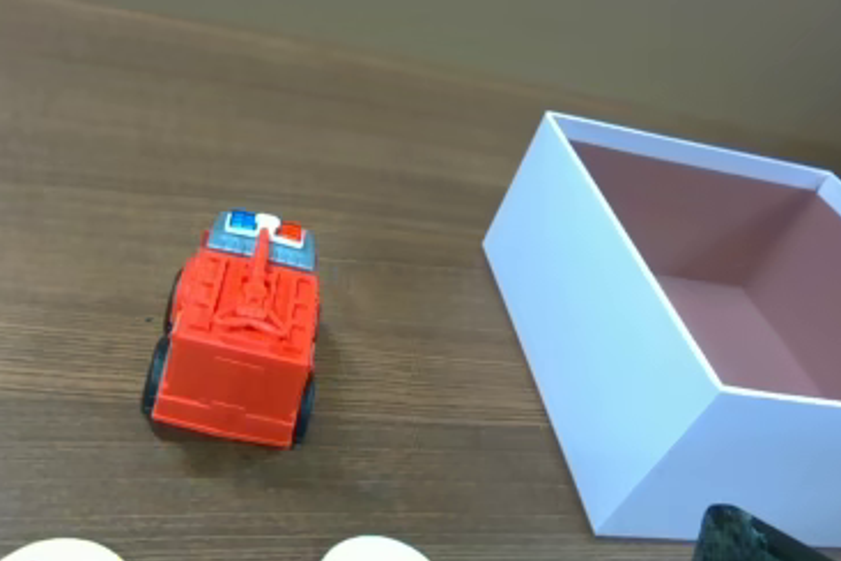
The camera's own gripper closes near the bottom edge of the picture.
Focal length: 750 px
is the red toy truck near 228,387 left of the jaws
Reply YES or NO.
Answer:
YES
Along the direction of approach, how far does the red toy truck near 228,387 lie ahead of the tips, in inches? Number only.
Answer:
5.5
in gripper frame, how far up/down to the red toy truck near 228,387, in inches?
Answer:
down by 2.8
